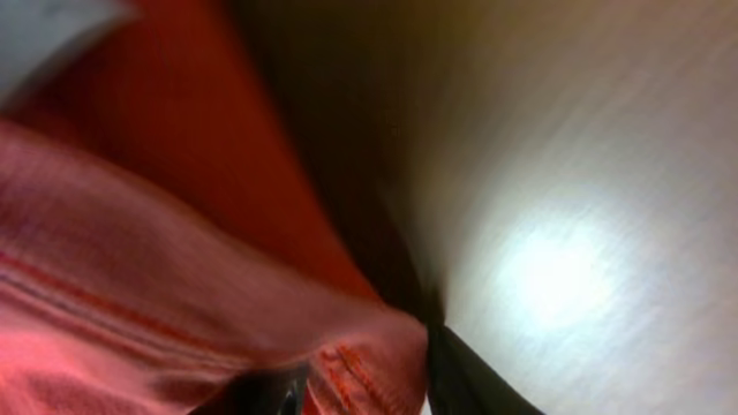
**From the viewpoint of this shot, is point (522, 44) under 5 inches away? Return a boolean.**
True

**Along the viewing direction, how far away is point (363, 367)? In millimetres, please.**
95 millimetres

